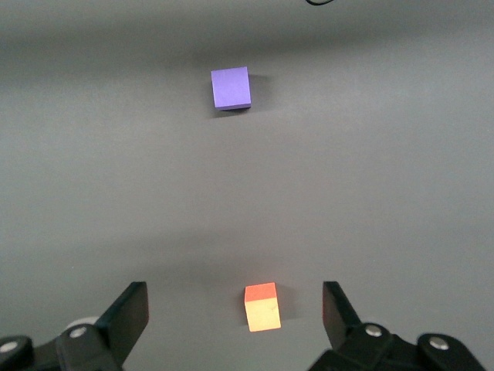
In reality, the orange block at (261, 299) is 2.4 inches wide.
The purple block at (230, 83) is roughly 2.4 inches across.
The purple block at (230, 83) lies at roughly 19.8 inches from the camera.
